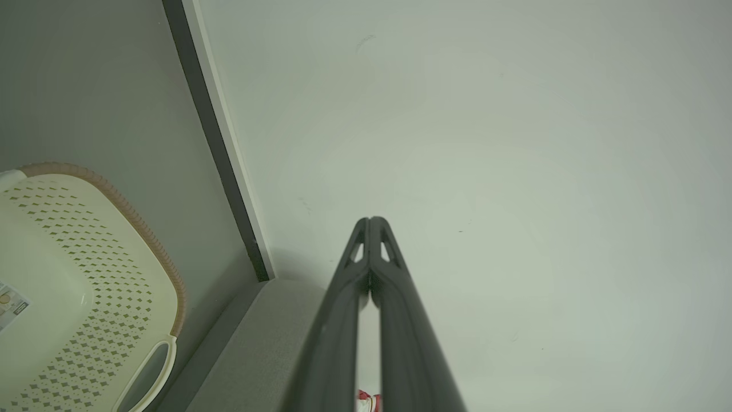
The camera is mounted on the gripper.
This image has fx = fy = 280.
estimated 3D distance, pixel (213,193) to pixel (510,312) (inches) = 32
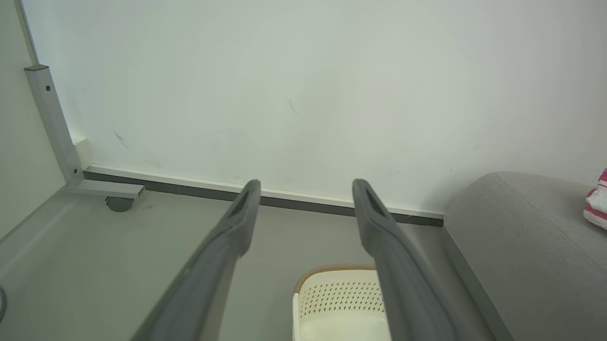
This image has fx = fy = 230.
estimated 3D distance, pixel (431,25) to pixel (272,84) (inches) = 16
